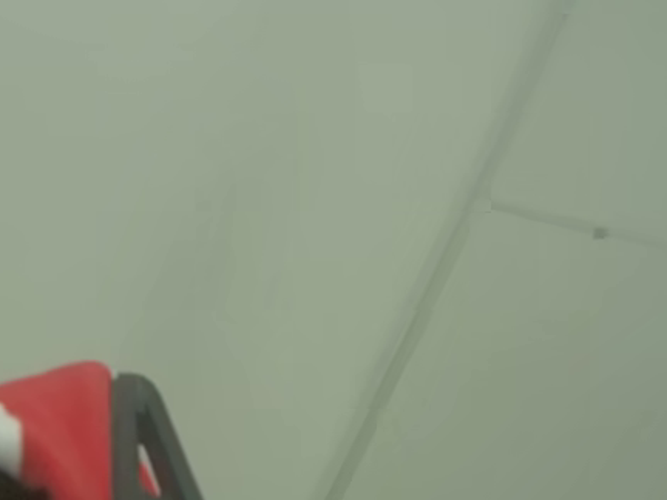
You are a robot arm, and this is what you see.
Prompt: Determine whether the spot at x=480, y=263 is positioned at a distance of less than 1400 mm from the camera.
A: Yes B: No
Response: A

Prompt: Determine whether the spot at x=42, y=260 is positioned at a distance of less than 1000 mm from the camera.
A: No B: Yes
Response: B

Prompt: Determine whether the spot at x=644, y=107 is positioned at a distance of less than 700 mm from the camera.
A: No B: Yes
Response: A

Prompt: Determine whether the spot at x=613, y=381 is positioned at a distance of less than 2400 mm from the camera.
A: No B: Yes
Response: B

Prompt: Determine whether the spot at x=406, y=295 is positioned at a distance of less than 510 mm from the camera.
A: Yes B: No
Response: B

Prompt: Determine whether the spot at x=636, y=337 is positioned at a distance of less than 2000 mm from the camera.
A: No B: Yes
Response: B

Prompt: How far off is the spot at x=485, y=354 from whoever took this picture?
A: 699 mm B: 1062 mm
Response: B

